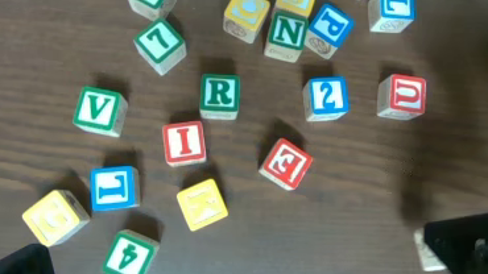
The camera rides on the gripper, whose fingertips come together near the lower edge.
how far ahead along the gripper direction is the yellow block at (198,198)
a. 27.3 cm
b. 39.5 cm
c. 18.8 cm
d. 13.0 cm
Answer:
c
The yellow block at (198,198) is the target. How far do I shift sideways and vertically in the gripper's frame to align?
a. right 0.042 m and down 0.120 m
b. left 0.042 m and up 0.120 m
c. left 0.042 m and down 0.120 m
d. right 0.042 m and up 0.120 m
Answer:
c
